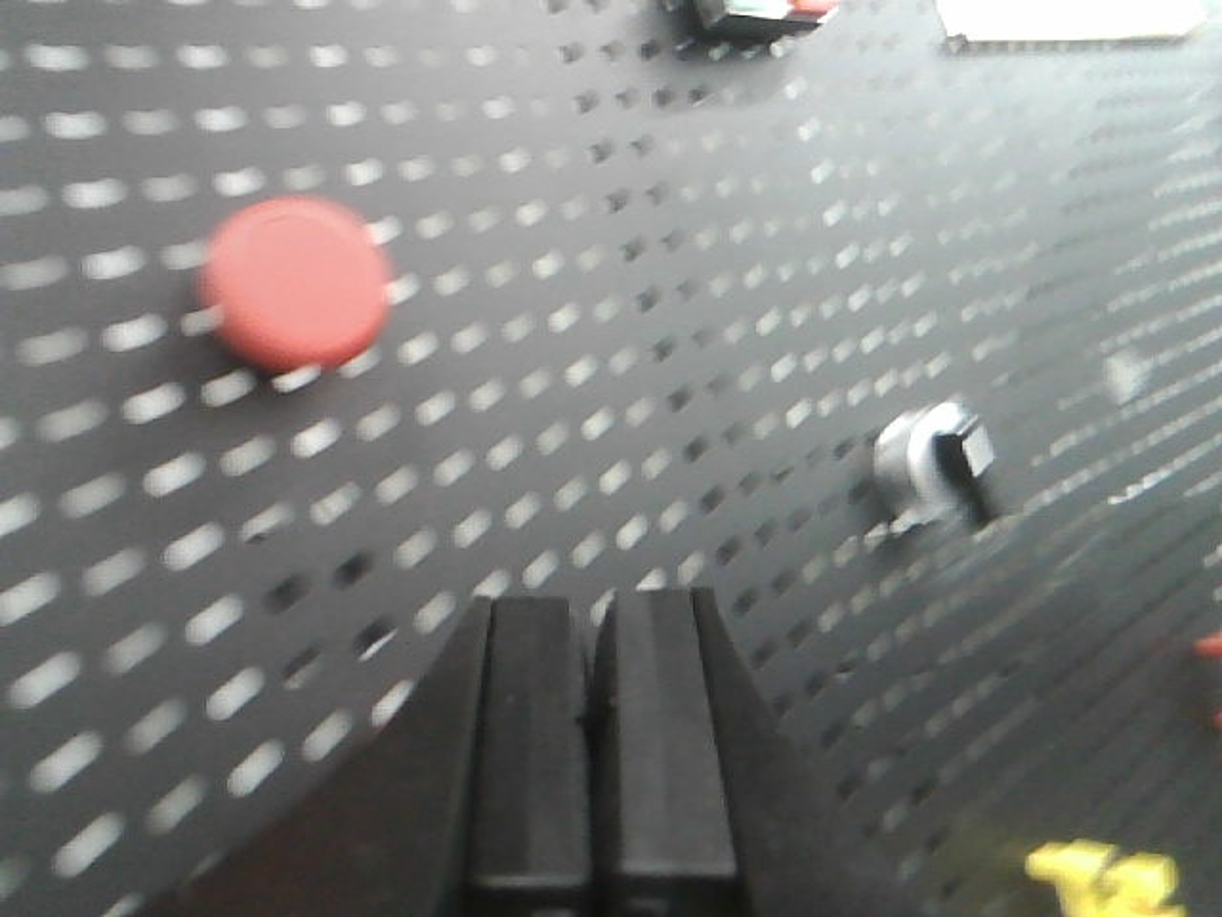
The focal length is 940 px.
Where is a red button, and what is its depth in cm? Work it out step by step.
Pixel: (296, 285)
Endpoints: (212, 328), (379, 244)
Size in the image = √((379 - 212)² + (328 - 244)²) = 187 px
Physical size ≈ 4.0 cm
Distance from the camera = focal length × physical size / size in the image = 940 × 4.0 / 187 = 20.1 cm
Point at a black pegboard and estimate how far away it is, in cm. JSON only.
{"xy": [631, 289], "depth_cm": 27.8}
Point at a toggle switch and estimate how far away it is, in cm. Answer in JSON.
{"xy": [938, 467], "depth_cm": 31.1}
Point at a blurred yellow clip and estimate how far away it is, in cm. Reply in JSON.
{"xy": [1106, 877], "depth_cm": 30.0}
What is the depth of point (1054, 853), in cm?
32.3
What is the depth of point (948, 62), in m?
0.399
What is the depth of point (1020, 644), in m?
0.357
